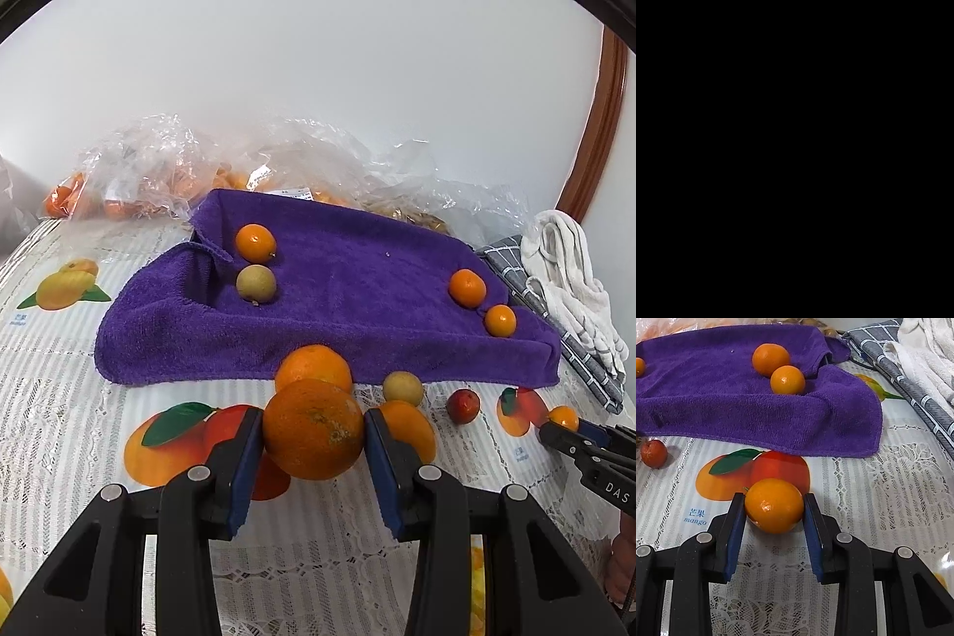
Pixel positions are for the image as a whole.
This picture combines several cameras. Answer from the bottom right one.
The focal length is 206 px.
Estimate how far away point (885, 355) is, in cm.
21.6
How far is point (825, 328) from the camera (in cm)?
31.1
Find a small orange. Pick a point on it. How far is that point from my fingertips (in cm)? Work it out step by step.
Where the fingertips would meet: pixel (775, 503), depth ≈ 12.9 cm
Small orange: pixel (774, 510), depth ≈ 10.0 cm
Ahead = object depth - fingertip depth = 10.0 - 12.9 = -2.9 cm
Right of the fingertips ≈ -0.1 cm
Down from the fingertips ≈ -0.5 cm
Distance = √(ahead² + right² + down²) = √((-2.9)² + (-0.1)² + (-0.5)²) = 2.9 cm
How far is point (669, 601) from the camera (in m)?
0.09
